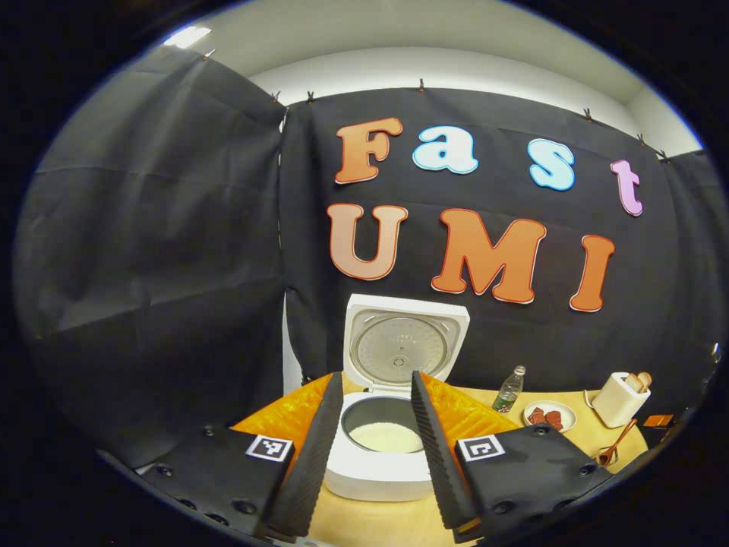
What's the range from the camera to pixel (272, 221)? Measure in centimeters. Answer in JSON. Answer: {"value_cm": 97.4}
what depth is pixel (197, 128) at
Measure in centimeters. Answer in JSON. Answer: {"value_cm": 52.0}
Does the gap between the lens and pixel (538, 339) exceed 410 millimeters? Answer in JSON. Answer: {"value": true}
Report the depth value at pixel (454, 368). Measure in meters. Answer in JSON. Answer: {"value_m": 0.792}
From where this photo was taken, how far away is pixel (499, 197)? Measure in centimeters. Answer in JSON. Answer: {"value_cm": 68.7}
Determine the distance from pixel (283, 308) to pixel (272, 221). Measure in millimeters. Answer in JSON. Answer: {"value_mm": 443}
